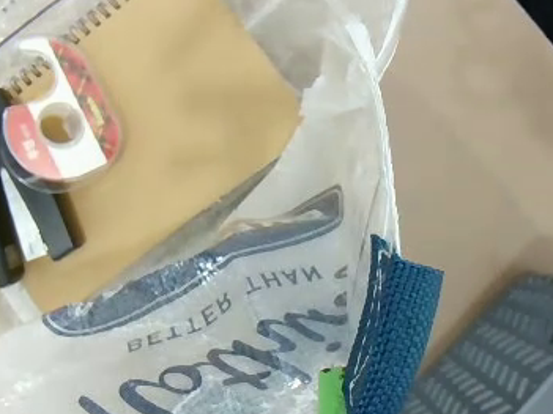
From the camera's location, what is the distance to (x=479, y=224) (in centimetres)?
38.6

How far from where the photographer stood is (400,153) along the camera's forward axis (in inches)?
14.83

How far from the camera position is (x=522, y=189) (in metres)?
0.387

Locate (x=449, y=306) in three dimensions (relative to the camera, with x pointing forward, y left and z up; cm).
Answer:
(38.2, -12.1, -6.8)

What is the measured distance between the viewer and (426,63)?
372 millimetres

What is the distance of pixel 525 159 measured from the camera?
0.386 meters

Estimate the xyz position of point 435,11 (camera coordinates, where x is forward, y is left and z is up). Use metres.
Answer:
(0.367, -0.106, 0.135)

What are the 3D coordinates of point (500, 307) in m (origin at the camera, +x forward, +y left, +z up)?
(0.370, -0.154, -0.067)

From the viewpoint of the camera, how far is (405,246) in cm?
38.1

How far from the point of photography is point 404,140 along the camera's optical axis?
0.376 m

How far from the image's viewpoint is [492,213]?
38.6 cm

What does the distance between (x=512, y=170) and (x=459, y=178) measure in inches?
1.69

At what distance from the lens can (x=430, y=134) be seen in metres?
0.378
